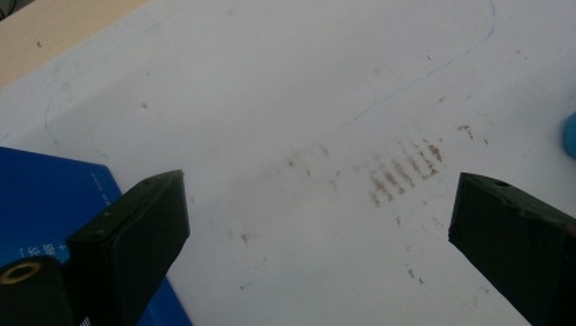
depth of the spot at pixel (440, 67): 26.1 cm
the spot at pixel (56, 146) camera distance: 28.1 cm
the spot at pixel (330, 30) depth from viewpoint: 27.2 cm
